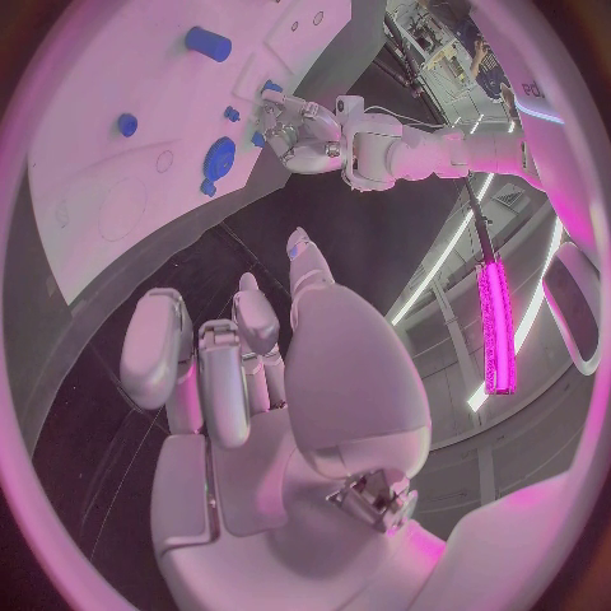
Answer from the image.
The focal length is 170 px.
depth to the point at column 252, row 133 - 25 centimeters
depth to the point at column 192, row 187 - 21 centimeters
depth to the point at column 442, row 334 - 211 centimeters
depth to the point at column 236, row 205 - 42 centimeters
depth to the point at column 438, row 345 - 214 centimeters
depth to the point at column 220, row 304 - 75 centimeters
